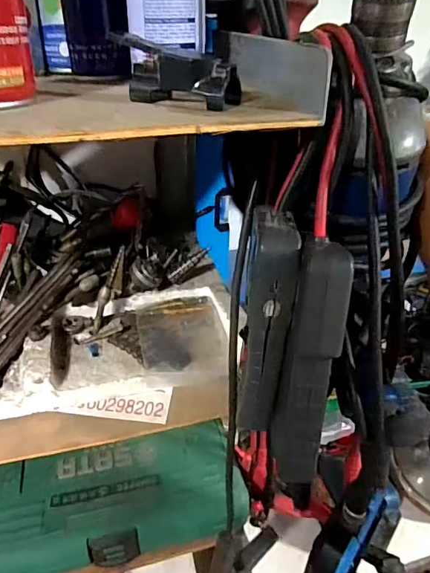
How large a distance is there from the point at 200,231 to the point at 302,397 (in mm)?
298

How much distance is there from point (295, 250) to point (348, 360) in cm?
7.7

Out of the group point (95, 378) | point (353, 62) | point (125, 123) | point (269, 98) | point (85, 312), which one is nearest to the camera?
point (125, 123)

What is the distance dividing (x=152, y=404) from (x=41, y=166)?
28.4 centimetres

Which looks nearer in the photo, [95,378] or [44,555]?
[95,378]

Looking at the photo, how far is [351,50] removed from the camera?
0.793 feet

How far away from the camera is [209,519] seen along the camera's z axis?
1.545ft

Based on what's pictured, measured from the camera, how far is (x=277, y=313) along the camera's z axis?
0.26 metres

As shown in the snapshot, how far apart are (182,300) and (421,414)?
0.28 meters

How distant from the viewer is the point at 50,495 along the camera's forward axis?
1.567 feet

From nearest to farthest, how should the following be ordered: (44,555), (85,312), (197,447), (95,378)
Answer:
(95,378)
(85,312)
(44,555)
(197,447)

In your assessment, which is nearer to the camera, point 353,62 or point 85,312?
point 353,62

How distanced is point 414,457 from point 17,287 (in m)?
0.60

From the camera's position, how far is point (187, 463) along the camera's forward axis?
509 mm

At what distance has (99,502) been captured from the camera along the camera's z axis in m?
0.48

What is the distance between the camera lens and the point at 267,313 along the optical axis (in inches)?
10.39

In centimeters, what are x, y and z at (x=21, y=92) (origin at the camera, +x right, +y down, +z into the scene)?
(-10.7, -10.8, 24.8)

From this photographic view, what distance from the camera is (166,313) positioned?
39.7 centimetres

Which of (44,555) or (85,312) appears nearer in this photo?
(85,312)

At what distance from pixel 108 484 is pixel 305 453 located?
1.003ft

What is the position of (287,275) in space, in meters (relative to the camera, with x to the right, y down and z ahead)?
(0.039, -0.006, 0.252)

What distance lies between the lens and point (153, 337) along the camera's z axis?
374 mm

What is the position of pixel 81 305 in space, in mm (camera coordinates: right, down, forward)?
(-117, 17, 397)
